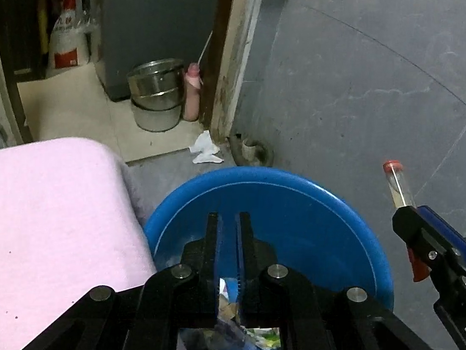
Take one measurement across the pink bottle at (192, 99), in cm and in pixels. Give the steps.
Real size ≈ 23.4 cm
Edge pixels: (192, 63), (192, 121)
Size in pixels = 121 − 63 = 58 px
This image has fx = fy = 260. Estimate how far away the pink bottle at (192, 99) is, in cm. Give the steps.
Depth = focal length × real size ÷ size in pixels = 260 × 23.4 ÷ 58 = 104.9 cm
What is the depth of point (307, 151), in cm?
76.3
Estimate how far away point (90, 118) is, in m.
0.97
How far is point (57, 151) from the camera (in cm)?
19.4
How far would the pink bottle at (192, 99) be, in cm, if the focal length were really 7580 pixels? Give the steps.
Depth = focal length × real size ÷ size in pixels = 7580 × 23.4 ÷ 58 = 3058.1 cm
